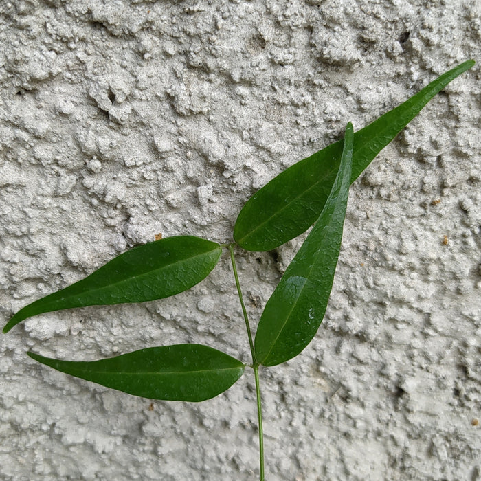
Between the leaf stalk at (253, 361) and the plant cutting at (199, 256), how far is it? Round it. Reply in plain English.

Roughly 3 centimetres.

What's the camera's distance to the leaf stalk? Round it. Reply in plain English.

Roughly 16 centimetres.

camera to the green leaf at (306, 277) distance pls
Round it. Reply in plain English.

It's 15 centimetres away.

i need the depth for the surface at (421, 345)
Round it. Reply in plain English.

It's about 18 centimetres away.

